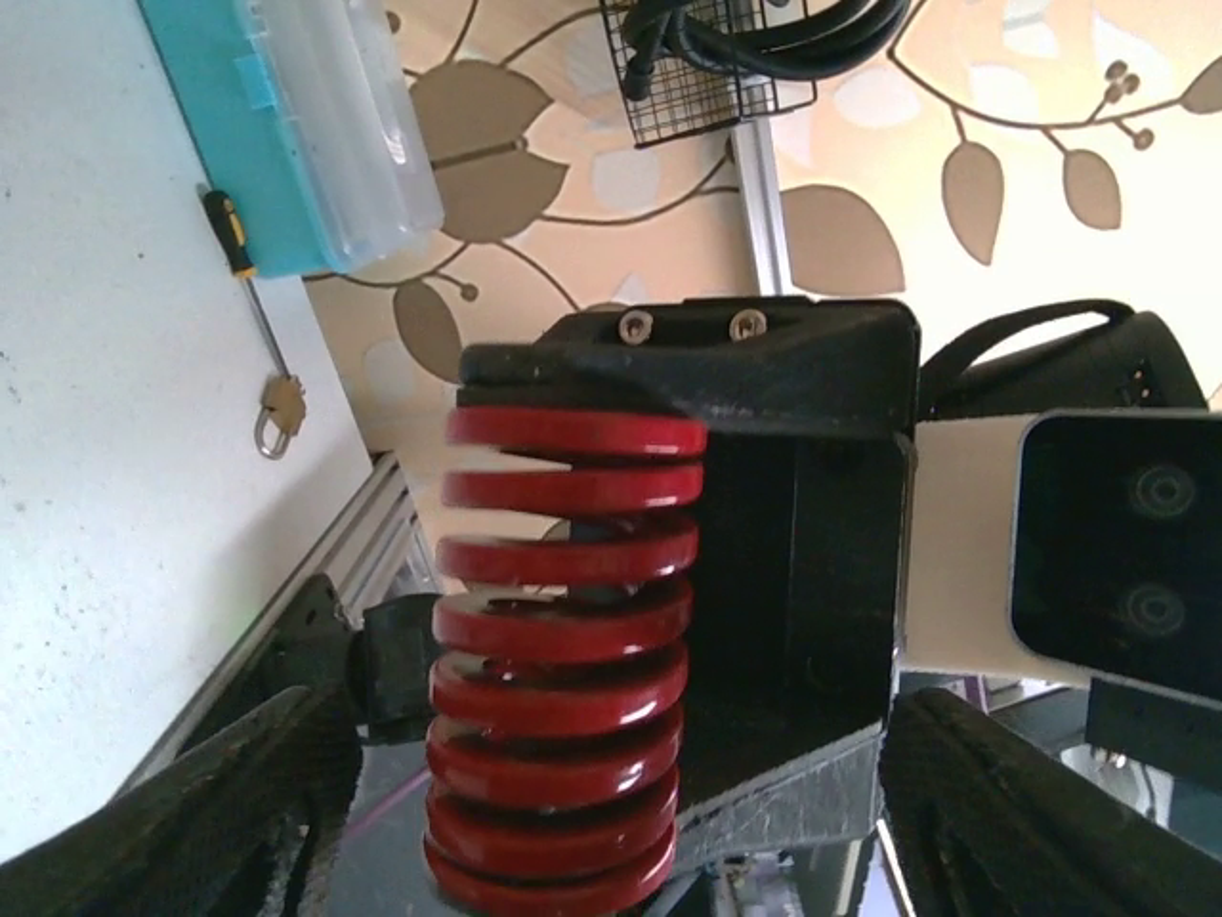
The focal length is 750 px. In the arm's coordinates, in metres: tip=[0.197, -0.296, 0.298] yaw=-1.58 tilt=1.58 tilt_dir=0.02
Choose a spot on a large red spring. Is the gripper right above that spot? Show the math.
Large red spring: pixel (558, 726)
Going straight down, the gripper lands at: (598, 735)
Gap right in the image ≈ -0.007 m
Gap up in the image ≈ -0.005 m
Image right, in the arm's axes = (cos(yaw), sin(yaw)) = (cos(-1.58), sin(-1.58)) = (-0.009, -1.000)
Image up, in the arm's axes = (-sin(yaw), cos(yaw)) = (1.000, -0.009)
Move = gap right × image right + gap up × image up = -0.007 × (-0.009, -1.000) + (-0.005) × (1.000, -0.009) = (-0.005, 0.007) m
Target = tip + move = (0.197, -0.296) + (-0.005, 0.007) = (0.192, -0.289) m
Distance to move = √((-0.005)² + 0.007²) = 0.009 m
Lined up (within 0.02 m)? 0.009 < 0.02, so yes
